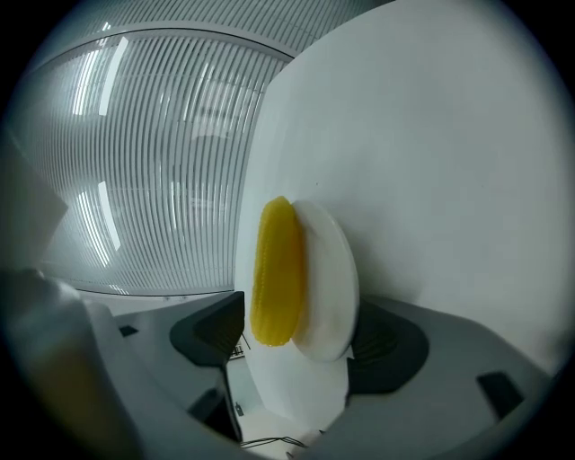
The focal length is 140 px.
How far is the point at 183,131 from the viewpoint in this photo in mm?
290

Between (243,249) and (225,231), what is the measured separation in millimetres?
132

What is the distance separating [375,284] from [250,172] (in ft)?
1.35

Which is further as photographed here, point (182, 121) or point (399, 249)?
point (182, 121)

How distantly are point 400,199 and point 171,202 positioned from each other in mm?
570

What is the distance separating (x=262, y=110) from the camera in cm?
30.4

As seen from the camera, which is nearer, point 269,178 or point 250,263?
point 269,178

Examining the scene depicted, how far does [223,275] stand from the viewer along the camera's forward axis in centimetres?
64.1

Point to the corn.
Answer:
(275,269)

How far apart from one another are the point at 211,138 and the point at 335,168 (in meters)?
0.42

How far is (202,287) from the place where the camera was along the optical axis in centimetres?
62.3

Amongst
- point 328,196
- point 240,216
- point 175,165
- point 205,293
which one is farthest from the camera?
point 205,293

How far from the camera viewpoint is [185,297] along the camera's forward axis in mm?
574

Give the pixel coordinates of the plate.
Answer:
(328, 269)

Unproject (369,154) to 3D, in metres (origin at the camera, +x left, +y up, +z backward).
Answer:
(-0.061, 0.056, -0.087)

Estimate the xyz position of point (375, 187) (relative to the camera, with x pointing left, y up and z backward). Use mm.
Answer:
(-62, 29, -85)

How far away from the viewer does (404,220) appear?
69 millimetres

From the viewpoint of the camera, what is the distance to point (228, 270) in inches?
25.17

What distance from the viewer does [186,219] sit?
430 mm
